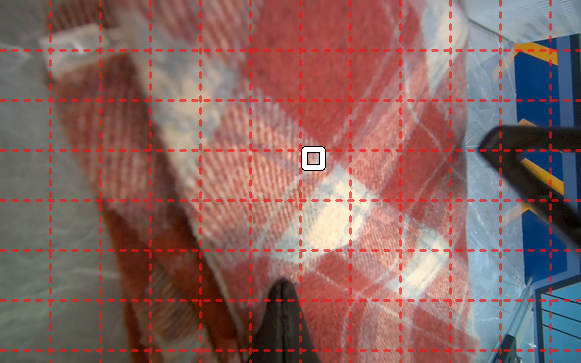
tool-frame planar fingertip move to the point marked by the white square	right 13 mm / up 58 mm
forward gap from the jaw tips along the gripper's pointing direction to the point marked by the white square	14 mm
